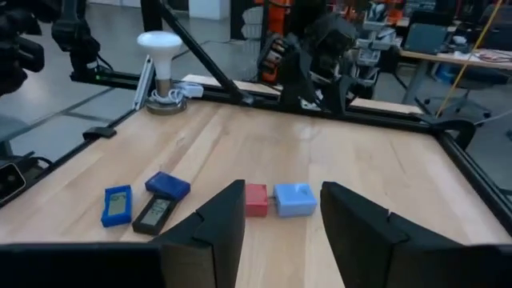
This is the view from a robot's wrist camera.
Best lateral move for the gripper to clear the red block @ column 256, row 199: right.
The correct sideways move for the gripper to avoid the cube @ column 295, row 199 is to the left.
